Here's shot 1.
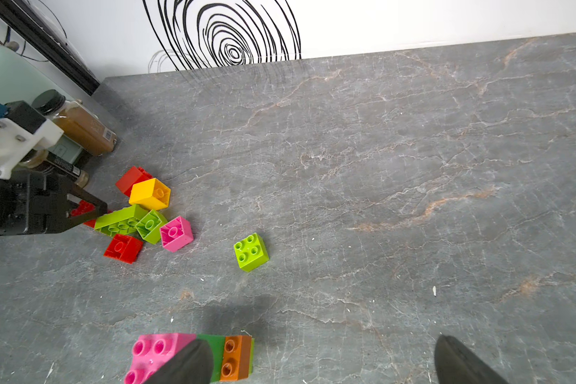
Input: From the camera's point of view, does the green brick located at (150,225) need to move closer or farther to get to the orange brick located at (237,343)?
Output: closer
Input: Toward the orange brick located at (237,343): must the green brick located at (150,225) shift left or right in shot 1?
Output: right
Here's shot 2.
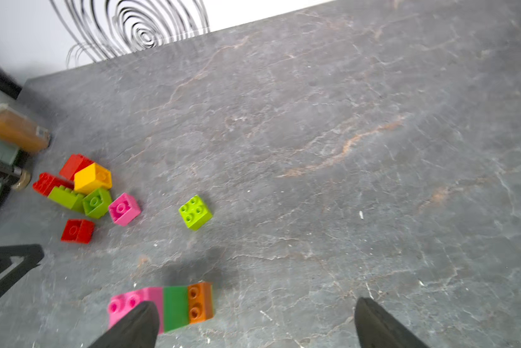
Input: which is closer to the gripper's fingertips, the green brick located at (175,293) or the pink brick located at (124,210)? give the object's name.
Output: green brick
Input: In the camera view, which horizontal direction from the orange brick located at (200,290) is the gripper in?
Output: right
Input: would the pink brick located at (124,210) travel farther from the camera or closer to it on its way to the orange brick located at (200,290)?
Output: closer
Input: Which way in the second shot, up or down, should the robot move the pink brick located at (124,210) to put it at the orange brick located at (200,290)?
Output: down
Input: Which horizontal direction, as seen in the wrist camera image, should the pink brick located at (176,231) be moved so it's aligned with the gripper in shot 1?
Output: right
